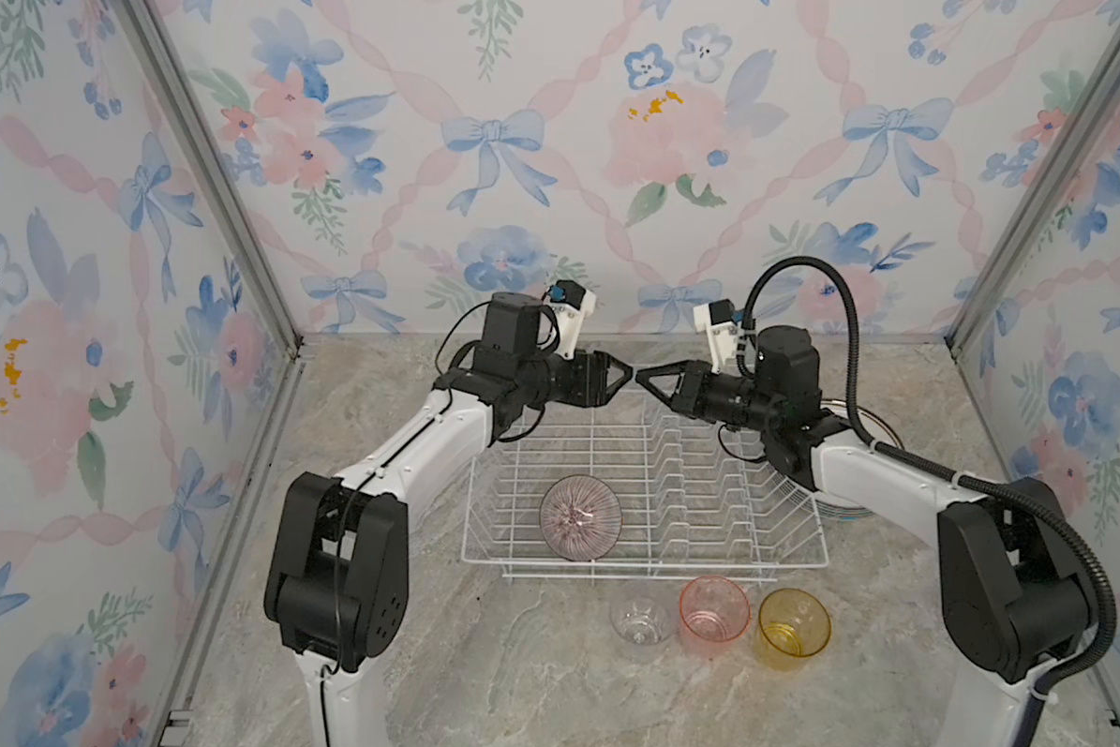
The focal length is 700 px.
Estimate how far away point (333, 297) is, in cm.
120.4
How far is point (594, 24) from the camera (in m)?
0.875
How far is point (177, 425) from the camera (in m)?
0.923
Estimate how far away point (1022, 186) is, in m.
1.034
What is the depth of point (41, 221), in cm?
69.2
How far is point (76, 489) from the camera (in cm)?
73.3
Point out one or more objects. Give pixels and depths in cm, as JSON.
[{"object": "pink glass cup", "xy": [712, 618], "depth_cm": 90.6}]
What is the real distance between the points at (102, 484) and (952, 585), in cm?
86.0
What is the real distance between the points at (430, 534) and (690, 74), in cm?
71.6
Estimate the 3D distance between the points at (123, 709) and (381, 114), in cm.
81.5
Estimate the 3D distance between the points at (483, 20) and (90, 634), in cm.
84.3
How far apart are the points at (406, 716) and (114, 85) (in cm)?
81.2
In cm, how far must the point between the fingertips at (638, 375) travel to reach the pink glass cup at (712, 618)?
32.8
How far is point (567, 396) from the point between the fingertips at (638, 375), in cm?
10.6
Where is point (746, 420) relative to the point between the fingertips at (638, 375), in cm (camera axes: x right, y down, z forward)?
11.8, 5.6, -8.5
